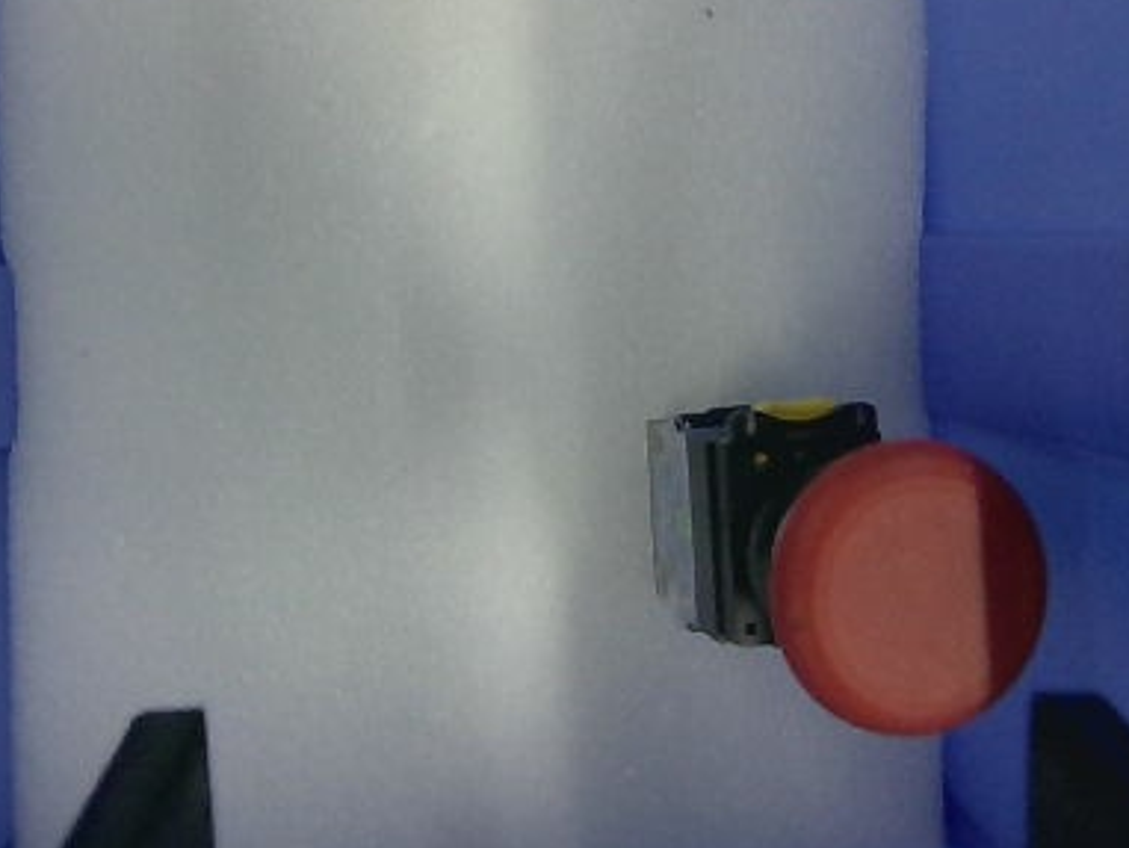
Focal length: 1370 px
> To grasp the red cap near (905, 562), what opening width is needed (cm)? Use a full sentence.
To fit around the red cap near (905, 562), the fingers should spread 3.7 cm.
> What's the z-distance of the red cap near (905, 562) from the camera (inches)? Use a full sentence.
The red cap near (905, 562) has a depth from the camera of 7.3 in.
